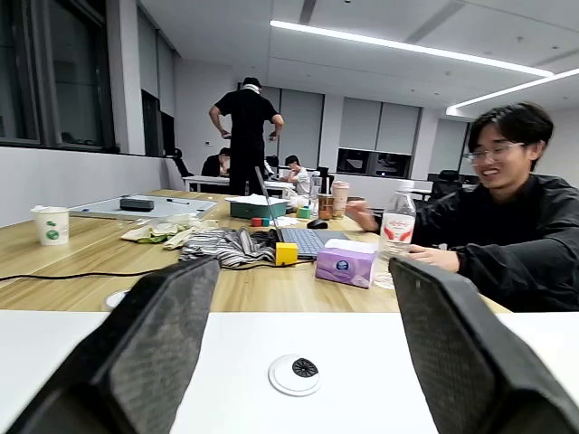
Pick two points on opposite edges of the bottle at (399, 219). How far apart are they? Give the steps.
Real span ≈ 5.9 cm
Edges: (383, 217), (414, 222)
Span in the image = sqrt((414 - 383)^2 + (222 - 217)^2) = 31 px
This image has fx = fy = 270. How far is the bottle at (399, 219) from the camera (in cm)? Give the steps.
Depth = focal length * real span / span in the image = 270 * 5.9 / 31 = 51.4 cm
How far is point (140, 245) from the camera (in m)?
0.674
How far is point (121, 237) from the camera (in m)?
0.717
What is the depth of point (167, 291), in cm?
6.6
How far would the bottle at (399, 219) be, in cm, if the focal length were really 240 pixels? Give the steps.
Depth = focal length * real span / span in the image = 240 * 5.9 / 31 = 45.7 cm
